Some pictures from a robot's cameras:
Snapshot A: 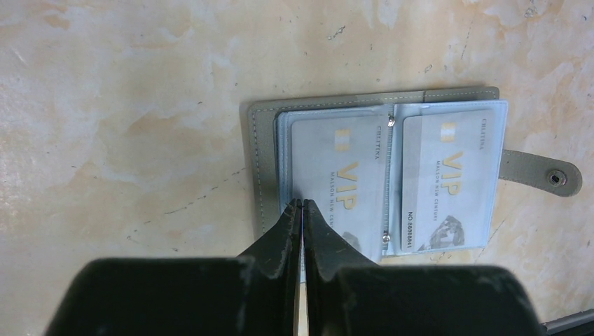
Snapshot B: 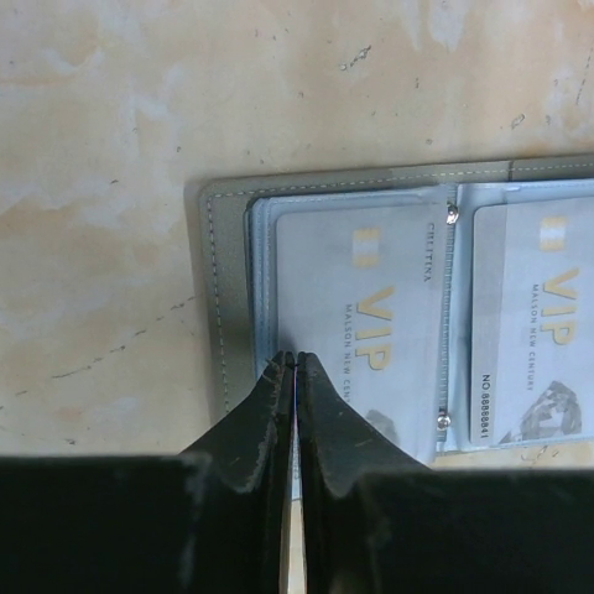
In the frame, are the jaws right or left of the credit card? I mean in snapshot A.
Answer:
Left
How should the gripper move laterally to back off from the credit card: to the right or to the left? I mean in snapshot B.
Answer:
Left
